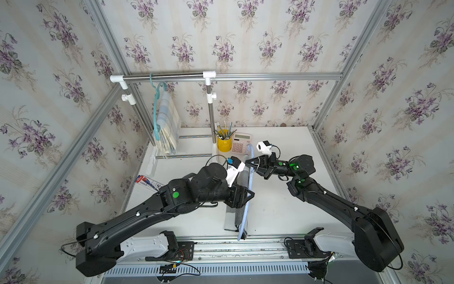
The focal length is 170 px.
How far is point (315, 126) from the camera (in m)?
1.257
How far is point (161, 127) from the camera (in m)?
0.778
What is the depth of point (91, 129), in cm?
67.9
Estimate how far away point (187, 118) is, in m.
1.219
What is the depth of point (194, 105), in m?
1.147
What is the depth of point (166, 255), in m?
0.638
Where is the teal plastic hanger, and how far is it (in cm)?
(158, 127), 77.5 cm
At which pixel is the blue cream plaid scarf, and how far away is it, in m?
(169, 125), 0.849 m
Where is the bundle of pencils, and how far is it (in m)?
(224, 133), 1.069 m
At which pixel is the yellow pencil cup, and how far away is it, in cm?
(223, 145), 103.5 cm
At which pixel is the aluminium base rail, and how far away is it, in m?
(240, 255), 0.736 m
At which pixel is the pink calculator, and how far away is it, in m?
(240, 141), 1.121 m
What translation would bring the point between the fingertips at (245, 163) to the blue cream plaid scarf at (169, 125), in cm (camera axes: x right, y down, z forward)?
-35.5, -16.2, 21.0
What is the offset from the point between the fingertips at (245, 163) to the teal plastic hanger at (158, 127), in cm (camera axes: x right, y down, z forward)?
-37.9, -14.4, 13.6
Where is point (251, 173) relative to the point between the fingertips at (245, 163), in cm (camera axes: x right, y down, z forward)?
1.8, 3.4, -2.3
